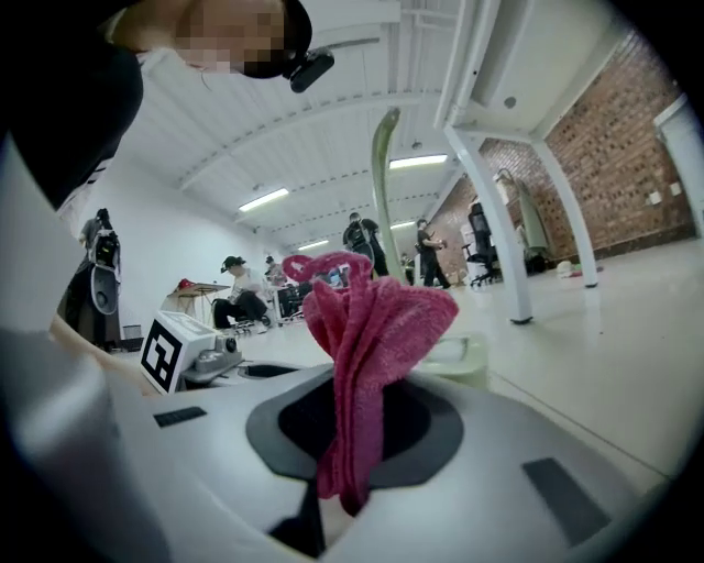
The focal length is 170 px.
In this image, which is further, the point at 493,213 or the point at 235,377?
the point at 493,213

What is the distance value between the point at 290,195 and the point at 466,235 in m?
4.254

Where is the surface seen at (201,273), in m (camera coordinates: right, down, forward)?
(-3.127, -0.180, 2.690)

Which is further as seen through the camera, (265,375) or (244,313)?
(244,313)

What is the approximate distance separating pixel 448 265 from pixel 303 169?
4828 millimetres

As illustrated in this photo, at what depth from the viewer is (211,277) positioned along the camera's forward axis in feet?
9.597

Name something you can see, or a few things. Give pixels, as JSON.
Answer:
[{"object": "handle", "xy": [380, 184]}, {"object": "cloth", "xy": [369, 329]}]

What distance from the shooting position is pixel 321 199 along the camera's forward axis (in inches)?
164.19

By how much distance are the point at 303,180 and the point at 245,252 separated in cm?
252.0

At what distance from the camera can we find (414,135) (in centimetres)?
244.8

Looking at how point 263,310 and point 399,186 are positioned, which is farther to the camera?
point 399,186

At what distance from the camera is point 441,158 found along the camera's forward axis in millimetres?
2628

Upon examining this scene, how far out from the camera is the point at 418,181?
3.925 m

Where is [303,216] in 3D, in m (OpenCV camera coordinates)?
(-1.596, -2.029, 4.793)

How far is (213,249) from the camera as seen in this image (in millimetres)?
3081

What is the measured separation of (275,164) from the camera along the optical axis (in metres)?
2.659

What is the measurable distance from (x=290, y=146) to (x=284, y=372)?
3.491 m

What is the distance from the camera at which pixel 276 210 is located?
4158 mm
